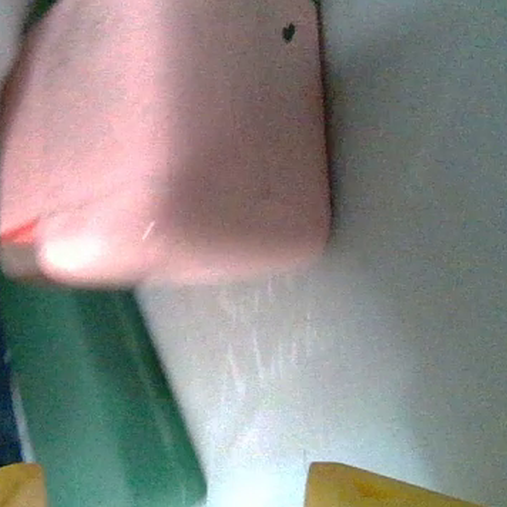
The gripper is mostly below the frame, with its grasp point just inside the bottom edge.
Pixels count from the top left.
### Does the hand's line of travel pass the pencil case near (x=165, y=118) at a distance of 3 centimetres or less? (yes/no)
No

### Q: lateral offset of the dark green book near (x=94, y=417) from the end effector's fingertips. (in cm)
Left 2.5 centimetres

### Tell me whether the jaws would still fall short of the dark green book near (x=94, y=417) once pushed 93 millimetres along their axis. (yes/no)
No

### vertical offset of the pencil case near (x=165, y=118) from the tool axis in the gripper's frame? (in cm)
Up 5.5 centimetres

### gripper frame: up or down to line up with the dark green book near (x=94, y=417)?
Down

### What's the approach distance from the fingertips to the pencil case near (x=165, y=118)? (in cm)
Roughly 3.4 centimetres

